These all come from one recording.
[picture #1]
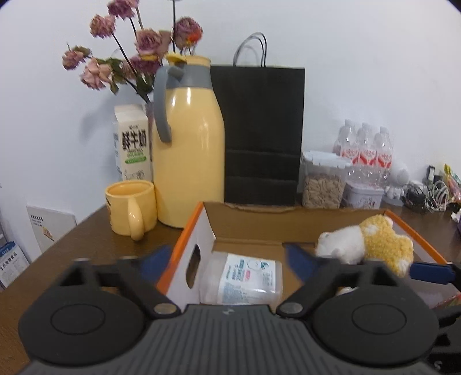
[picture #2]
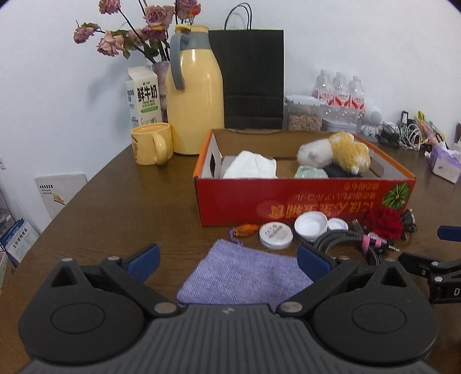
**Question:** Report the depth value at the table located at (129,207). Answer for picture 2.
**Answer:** 0.319 m.

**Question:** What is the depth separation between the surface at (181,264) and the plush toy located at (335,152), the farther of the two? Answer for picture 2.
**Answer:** 0.115 m.

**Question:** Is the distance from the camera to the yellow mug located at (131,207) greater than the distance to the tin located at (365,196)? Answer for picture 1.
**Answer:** Nope.

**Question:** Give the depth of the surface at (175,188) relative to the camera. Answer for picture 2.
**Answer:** 0.366 m.

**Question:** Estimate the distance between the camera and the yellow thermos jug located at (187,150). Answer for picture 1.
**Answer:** 0.346 m.

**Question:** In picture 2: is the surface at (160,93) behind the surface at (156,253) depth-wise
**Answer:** Yep.

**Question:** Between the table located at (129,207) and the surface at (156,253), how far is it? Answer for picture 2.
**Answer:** 0.218 m.

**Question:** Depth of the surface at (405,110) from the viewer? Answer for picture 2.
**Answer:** 0.624 m.

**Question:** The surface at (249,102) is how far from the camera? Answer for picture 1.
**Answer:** 0.450 m.

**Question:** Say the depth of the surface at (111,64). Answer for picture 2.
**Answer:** 0.590 m.

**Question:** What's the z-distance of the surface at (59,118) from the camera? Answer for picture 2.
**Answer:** 0.677 m.

